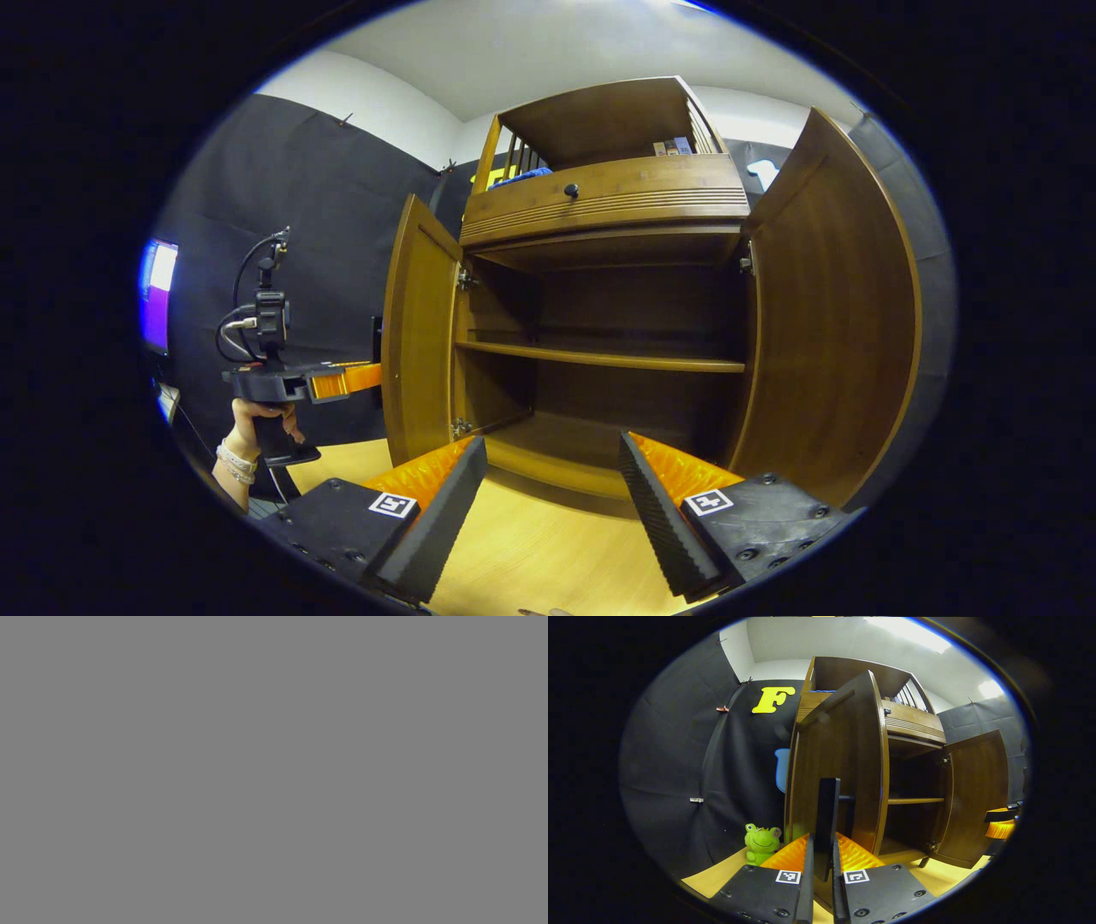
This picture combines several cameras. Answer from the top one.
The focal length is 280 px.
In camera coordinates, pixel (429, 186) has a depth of 45.2 inches.
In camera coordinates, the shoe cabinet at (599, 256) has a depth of 22.5 inches.
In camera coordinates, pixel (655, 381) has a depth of 26.1 inches.
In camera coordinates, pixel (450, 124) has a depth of 61.2 inches.
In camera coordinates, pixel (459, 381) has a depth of 21.5 inches.
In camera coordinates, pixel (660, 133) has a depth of 24.8 inches.
